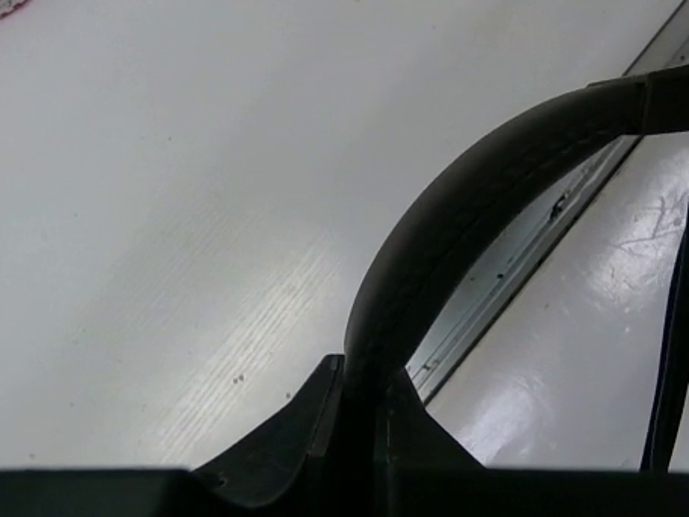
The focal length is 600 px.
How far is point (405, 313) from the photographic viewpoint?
0.105m

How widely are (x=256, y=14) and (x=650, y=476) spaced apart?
1.622 feet

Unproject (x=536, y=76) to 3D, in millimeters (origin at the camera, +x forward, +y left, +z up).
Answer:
(461, -149, 140)

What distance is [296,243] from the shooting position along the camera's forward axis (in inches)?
18.38

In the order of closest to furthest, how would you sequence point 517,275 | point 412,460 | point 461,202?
point 412,460 → point 461,202 → point 517,275

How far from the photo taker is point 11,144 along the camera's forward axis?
484mm

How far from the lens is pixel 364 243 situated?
1.520ft

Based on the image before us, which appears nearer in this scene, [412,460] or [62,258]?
[412,460]

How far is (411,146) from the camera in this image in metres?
0.465

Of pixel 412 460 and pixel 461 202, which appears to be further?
pixel 461 202

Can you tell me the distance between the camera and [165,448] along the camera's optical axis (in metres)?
0.466

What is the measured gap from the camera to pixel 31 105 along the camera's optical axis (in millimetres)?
485

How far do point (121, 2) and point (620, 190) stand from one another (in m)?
0.410

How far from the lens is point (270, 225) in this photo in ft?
1.538

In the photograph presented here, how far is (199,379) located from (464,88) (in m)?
0.305

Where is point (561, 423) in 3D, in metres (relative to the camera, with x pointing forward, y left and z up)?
(0.442, -0.168, -0.128)

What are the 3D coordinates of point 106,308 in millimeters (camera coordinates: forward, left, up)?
(474, 184, -40)

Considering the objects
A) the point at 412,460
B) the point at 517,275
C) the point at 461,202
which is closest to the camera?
the point at 412,460

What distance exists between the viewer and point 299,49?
0.474 m

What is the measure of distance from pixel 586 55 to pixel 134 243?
14.96 inches

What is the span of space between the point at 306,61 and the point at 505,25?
0.156 metres

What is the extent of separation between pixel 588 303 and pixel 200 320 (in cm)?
30.0

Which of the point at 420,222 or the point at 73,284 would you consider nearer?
the point at 420,222
